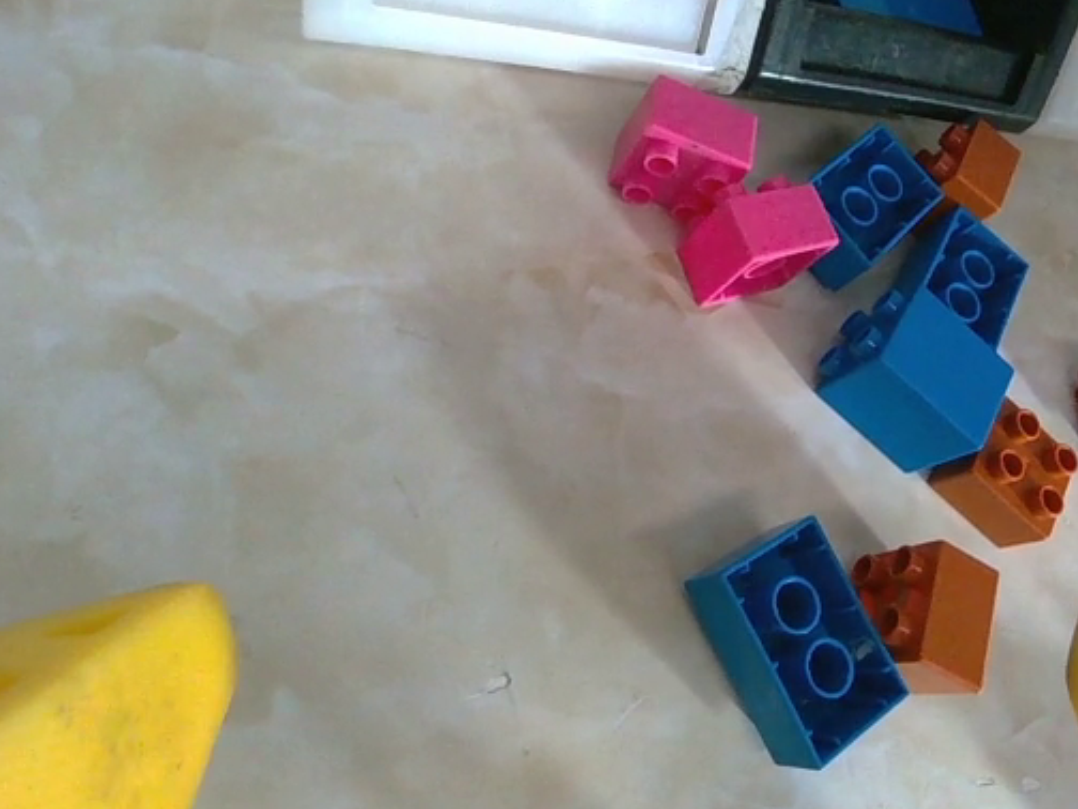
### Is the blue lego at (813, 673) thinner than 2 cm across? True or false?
false

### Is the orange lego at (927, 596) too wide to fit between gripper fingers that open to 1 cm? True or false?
true

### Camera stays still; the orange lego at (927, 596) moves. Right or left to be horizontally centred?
left

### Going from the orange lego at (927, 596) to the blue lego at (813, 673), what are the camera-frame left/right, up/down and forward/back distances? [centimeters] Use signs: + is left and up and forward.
+3, -2, +0

